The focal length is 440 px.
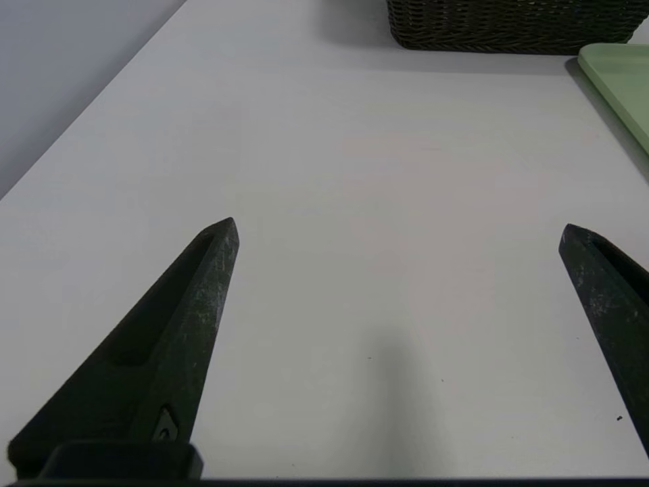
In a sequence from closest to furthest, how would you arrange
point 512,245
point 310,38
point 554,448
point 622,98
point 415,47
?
point 554,448
point 512,245
point 622,98
point 415,47
point 310,38

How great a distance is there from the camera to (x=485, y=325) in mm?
200

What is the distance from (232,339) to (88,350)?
0.063 meters

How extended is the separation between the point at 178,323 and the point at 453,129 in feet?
0.945

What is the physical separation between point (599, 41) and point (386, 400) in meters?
0.425

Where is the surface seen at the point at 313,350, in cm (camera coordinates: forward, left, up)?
(19.7, 0.5, -4.8)

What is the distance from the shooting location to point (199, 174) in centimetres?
29.5

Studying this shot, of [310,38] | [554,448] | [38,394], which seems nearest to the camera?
[554,448]

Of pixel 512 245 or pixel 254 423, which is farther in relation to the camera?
pixel 512 245

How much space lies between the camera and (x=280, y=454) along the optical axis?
0.544 feet

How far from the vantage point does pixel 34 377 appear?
196 mm

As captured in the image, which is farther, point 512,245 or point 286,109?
point 286,109

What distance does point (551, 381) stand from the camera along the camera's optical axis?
0.583ft

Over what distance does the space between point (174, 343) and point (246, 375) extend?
0.116 metres

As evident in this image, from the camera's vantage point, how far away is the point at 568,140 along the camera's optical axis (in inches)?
12.15

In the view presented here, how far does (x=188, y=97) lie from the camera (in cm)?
37.2

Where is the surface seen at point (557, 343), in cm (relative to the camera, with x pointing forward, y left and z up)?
(19.1, -10.7, -4.6)

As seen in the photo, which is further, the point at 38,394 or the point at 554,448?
the point at 38,394

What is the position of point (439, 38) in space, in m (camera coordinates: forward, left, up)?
(0.418, -0.114, 0.201)

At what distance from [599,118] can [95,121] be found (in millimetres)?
395

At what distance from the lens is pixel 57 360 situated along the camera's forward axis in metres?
0.202

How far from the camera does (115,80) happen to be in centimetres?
40.0

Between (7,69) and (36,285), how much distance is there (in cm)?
16.1
